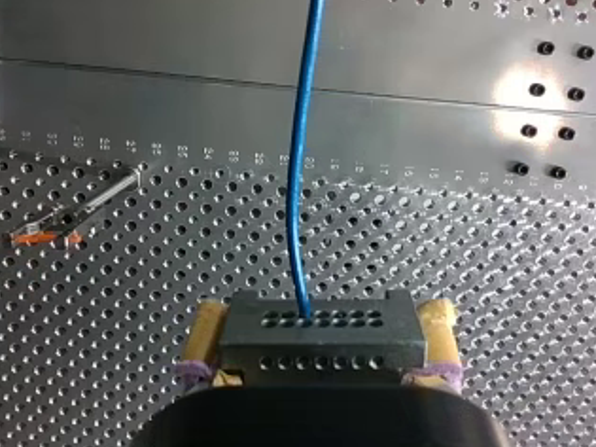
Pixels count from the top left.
- Using depth, how far is the spot at pixel (545, 99) from the spot at pixel (146, 290)? Use a full sentence.
- The distance from the spot at pixel (545, 99) to the spot at pixel (146, 290) is 13.9 in.
- What is the distance between the camera and the spot at pixel (159, 226)? Use a full sentence.
- The depth of the spot at pixel (159, 226) is 18.6 in.
- Where along the depth axis is the spot at pixel (426, 16), counting from the camera? Use a full sentence.
- The spot at pixel (426, 16) has a depth from the camera of 16.5 in.
